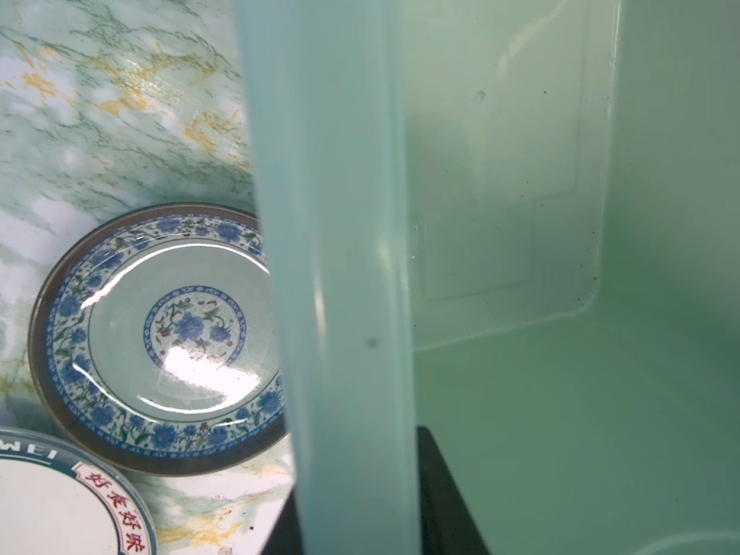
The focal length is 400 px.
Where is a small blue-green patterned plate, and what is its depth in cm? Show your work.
Position in the image: (154, 347)
Endpoints: (136, 211), (169, 474)
Size in pixels = √((169 − 136)² + (474 − 211)²) = 265 px
True size ≈ 15.2 cm
Depth = focal length × true size ÷ size in pixels = 400 × 15.2 ÷ 265 = 22.9 cm
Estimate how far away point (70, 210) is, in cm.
19.9
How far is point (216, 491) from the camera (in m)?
0.261
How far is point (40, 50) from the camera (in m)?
0.182
